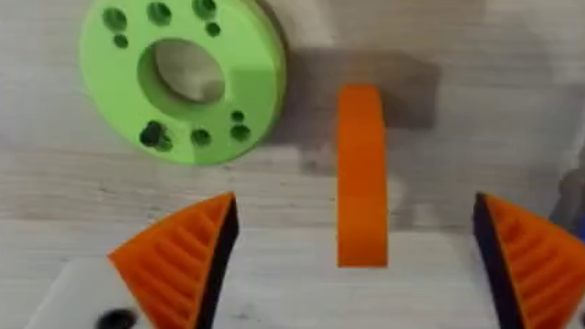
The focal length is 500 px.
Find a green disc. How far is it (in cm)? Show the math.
Location: (173, 2)
Opposite edges: (82, 65), (284, 65)
Span in pixels = 284 - 82 = 202 px
Real span: about 8.8 cm
Depth = focal length * real span / span in pixels = 500 * 8.8 / 202 = 21.8 cm
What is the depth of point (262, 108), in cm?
22.9
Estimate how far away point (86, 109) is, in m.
0.25
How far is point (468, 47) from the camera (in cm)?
23.6
